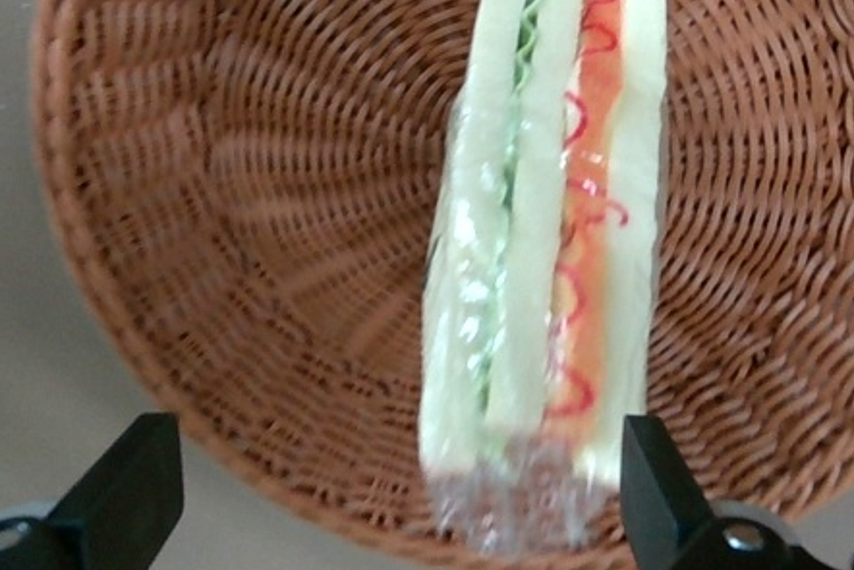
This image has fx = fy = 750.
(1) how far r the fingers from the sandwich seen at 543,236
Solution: 0.052 metres
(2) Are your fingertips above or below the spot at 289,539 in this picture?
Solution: above
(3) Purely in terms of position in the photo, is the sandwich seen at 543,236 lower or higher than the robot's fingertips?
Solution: higher
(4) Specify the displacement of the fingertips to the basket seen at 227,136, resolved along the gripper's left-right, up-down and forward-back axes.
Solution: 0.073 metres to the left, 0.052 metres up, 0.119 metres forward
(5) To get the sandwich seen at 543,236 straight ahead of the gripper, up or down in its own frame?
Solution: up
